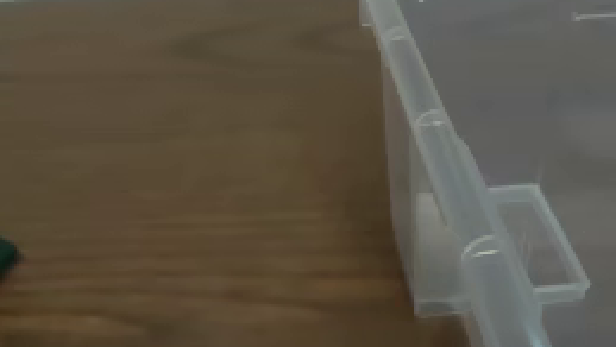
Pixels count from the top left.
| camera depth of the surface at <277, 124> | 45.0 cm |
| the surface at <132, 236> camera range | 37.5 cm |
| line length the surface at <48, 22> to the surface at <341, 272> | 33.4 cm |
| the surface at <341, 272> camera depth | 35.2 cm |
